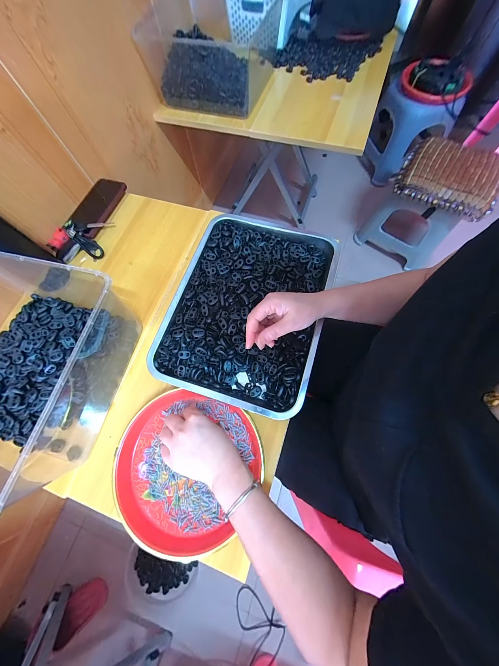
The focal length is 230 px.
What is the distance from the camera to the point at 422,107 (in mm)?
1717

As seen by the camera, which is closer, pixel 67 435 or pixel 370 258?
pixel 67 435

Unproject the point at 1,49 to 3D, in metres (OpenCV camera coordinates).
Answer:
(-0.445, -0.508, 0.408)

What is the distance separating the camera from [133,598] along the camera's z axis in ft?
2.335

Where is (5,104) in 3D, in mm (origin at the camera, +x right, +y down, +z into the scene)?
(-456, -427, 424)

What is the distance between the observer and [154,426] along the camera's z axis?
1.256 ft

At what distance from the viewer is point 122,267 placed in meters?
0.503

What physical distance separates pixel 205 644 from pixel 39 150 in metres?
1.381

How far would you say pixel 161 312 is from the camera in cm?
45.4

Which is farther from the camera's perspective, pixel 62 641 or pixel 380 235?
pixel 380 235

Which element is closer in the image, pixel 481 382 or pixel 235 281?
pixel 481 382

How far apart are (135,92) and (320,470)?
3.563ft

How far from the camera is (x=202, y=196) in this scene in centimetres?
117.8

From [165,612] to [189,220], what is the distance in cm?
115.2

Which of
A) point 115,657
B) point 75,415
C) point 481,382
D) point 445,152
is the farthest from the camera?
point 445,152

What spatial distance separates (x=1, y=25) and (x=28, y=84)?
7.2 centimetres

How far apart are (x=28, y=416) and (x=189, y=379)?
0.938ft

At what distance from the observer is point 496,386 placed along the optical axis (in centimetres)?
18.4

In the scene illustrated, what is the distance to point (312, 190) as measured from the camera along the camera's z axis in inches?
56.74

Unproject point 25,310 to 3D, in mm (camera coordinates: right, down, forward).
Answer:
(-463, -46, 469)

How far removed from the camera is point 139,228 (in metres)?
0.535

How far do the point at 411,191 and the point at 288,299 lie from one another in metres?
1.094

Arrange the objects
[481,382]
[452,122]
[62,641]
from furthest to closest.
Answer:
[452,122]
[62,641]
[481,382]
